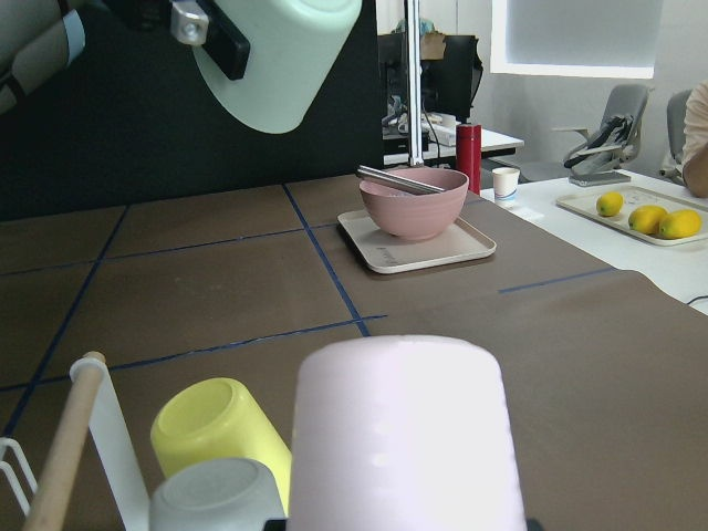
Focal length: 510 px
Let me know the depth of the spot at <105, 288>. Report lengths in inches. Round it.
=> 33 in
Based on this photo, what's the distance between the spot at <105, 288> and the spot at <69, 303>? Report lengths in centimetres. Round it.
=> 6 cm
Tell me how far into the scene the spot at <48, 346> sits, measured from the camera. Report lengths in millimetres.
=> 676 mm
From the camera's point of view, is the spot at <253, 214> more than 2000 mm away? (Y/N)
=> N
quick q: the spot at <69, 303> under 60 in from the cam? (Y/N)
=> Y
